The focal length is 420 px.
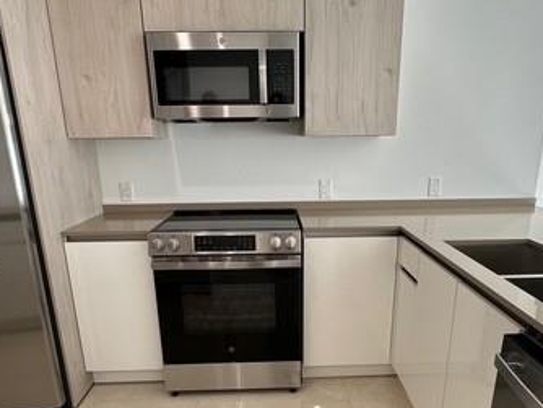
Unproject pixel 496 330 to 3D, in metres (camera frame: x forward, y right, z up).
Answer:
(1.14, 0.66, -0.37)

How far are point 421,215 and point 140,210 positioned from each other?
1.68 metres

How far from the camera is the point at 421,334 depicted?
174cm

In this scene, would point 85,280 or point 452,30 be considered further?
point 452,30

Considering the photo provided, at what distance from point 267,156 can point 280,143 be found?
0.36 ft

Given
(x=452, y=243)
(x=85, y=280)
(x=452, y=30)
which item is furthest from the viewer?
(x=452, y=30)

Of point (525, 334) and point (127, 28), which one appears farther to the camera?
point (127, 28)

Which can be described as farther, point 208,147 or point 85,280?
point 208,147

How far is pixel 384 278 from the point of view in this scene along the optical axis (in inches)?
83.7

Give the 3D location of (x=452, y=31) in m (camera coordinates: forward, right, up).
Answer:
(2.53, 1.04, 0.95)

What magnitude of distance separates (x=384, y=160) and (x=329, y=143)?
0.36m

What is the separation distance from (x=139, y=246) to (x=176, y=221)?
0.82ft

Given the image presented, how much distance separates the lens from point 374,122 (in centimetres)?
229

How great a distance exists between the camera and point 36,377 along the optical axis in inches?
77.4

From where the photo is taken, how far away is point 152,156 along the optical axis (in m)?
2.62

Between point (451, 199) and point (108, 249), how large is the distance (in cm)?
203

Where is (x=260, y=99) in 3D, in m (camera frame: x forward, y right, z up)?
(2.18, -0.04, 0.49)

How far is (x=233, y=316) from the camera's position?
6.85 feet

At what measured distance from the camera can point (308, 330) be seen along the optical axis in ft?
7.15

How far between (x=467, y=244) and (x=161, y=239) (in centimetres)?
138

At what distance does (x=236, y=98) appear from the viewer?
2.18 metres

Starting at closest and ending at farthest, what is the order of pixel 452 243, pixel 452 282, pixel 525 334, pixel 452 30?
pixel 525 334 → pixel 452 282 → pixel 452 243 → pixel 452 30

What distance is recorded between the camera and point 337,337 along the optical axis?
2.19 meters
